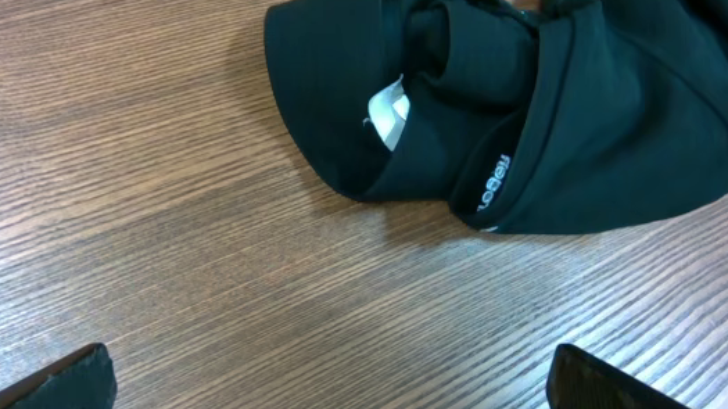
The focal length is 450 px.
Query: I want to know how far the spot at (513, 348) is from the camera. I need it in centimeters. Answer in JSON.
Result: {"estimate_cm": 24.6}
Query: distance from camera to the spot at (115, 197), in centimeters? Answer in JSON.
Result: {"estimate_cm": 19.3}
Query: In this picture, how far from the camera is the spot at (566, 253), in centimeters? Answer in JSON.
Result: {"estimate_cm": 27.2}
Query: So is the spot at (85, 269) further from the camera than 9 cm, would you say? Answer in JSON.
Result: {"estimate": true}
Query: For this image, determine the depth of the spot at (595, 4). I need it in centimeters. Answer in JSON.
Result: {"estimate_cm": 23.5}
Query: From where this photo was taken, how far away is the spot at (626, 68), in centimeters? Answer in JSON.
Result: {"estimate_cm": 24.0}
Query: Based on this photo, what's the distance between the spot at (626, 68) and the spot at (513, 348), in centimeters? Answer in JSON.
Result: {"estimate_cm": 15.8}
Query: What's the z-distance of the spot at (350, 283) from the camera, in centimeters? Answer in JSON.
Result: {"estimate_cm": 22.2}
